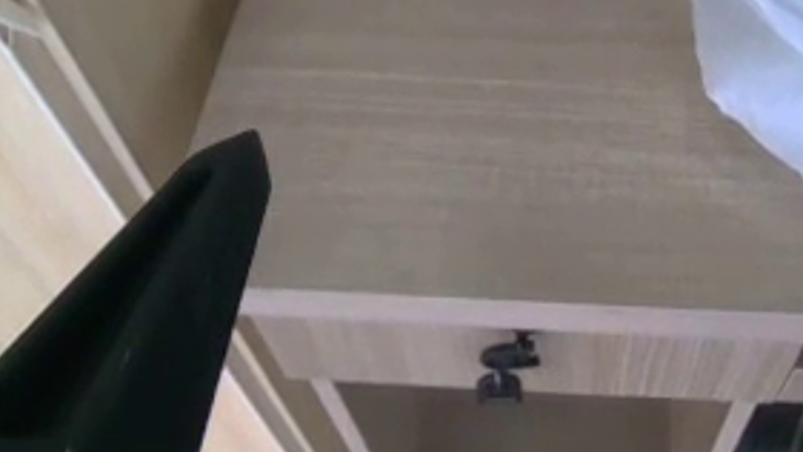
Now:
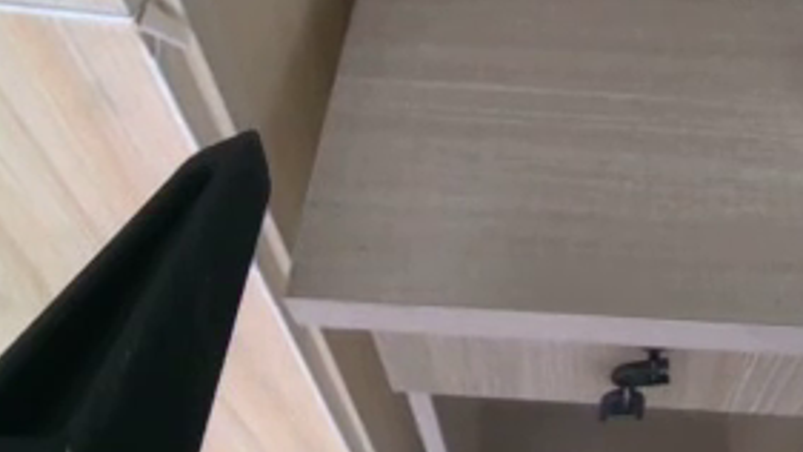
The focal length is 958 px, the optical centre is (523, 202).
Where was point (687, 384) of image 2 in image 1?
[571, 368]
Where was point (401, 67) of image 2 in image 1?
[282, 57]
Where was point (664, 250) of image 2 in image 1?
[526, 232]
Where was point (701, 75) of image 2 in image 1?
[578, 62]
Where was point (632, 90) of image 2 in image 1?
[509, 76]
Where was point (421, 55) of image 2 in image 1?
[303, 45]
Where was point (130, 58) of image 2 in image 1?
out of view
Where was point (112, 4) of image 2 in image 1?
out of view
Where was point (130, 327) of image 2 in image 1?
on the gripper
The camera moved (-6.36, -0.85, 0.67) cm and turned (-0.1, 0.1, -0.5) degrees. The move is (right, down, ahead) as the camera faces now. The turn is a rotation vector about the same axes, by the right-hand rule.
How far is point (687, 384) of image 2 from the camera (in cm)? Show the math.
Match in image 1: (571, 368)
Lens distortion: small
With the camera's turn undone = (571, 368) rotated by (0.1, -0.1, 0.5) degrees = (568, 367)
Shift in x = 568 − 687 = -119 px
Pixels from centre = 568 − 523 = 45 px
Depth = (focal length × move right − pixels from centre × move ahead) / shift = (958 × (-6.36) − 45 × 0.67) / (-119) = (-6092.88 − 30.15) / (-119) = -6123.03 / (-119) = 51.5 cm
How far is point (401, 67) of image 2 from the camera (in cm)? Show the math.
Match in image 1: (282, 57)
Lens distortion: small
With the camera's turn undone = (282, 57) rotated by (0.1, -0.1, 0.5) degrees = (281, 53)
Shift in x = 281 − 401 = -120 px
Pixels from centre = 281 − 523 = -242 px
Depth = (focal length × move right − pixels from centre × move ahead) / shift = (958 × (-6.36) − (-242) × 0.67) / (-120) = (-6092.88 − (-162.14)) / (-120) = -5930.74 / (-120) = 49.4 cm
